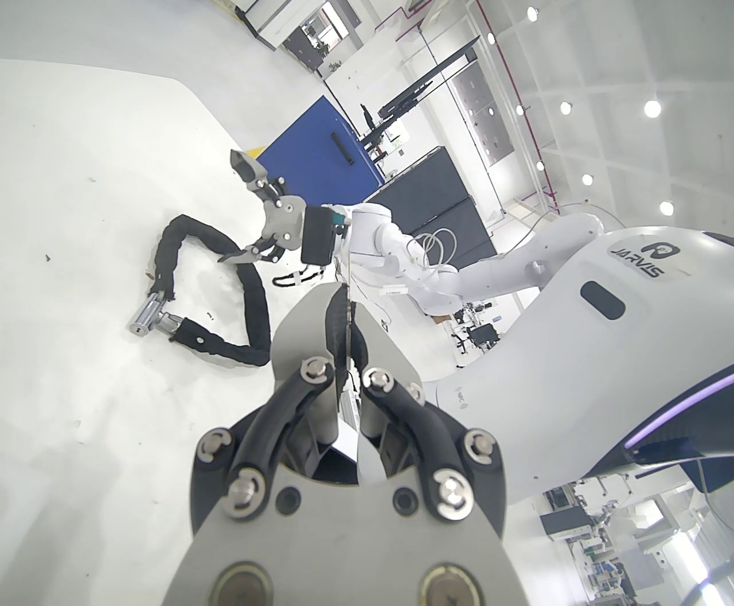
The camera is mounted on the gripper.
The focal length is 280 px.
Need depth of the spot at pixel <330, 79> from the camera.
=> 5570 mm
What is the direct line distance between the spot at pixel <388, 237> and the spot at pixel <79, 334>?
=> 401 mm
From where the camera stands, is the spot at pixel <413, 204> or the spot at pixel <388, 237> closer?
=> the spot at pixel <388, 237>
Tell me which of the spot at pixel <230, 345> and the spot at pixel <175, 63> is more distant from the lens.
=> the spot at pixel <175, 63>
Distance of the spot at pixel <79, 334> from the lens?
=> 224 mm
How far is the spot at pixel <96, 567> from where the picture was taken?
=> 159 mm
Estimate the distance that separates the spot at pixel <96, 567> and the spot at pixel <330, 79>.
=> 7347 mm
